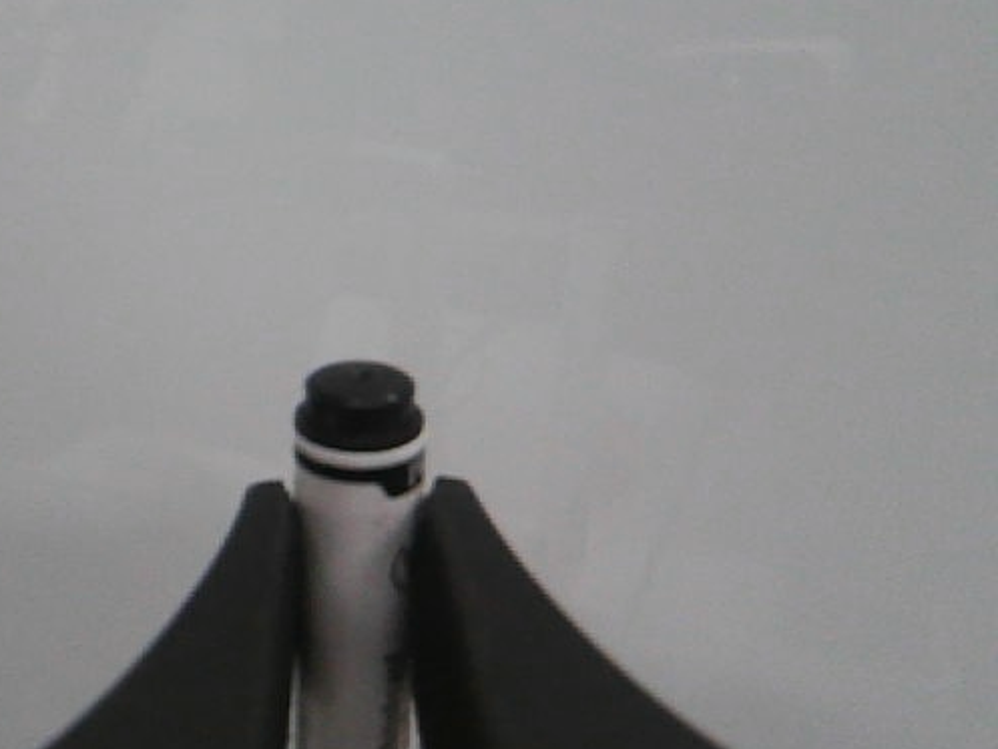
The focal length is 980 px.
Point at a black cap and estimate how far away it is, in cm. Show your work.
Location: (358, 408)
Endpoints: (300, 406), (416, 406)
Span in pixels = 416 - 300 = 116 px
Actual span ≈ 1.3 cm
Depth = focal length · actual span / span in pixels = 980 · 1.3 / 116 = 11.0 cm
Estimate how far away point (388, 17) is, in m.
0.232
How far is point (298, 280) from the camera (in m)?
0.248
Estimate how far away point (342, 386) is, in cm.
11.4
